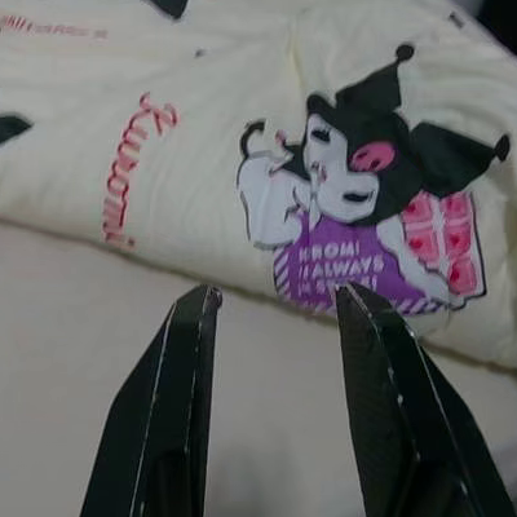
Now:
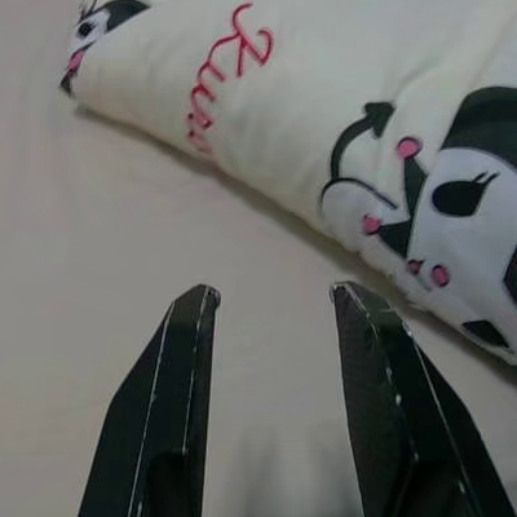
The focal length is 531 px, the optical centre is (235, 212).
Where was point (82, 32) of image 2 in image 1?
out of view
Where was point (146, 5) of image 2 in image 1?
[30, 124]
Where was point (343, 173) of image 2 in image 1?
hidden
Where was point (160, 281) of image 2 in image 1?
[60, 398]
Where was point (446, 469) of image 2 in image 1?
on the gripper
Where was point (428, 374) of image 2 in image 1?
on the gripper
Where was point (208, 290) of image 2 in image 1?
on the gripper
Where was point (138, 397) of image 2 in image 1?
on the gripper
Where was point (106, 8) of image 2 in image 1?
out of view
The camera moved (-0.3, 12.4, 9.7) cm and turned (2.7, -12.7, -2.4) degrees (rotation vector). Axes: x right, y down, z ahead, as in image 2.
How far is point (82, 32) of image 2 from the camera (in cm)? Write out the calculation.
Same point in image 1: out of view, so can't triangulate
Depth by eye: about 49.7 cm
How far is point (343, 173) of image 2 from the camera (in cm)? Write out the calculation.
Same point in image 1: hidden, so can't triangulate
Depth by eye: about 27.4 cm
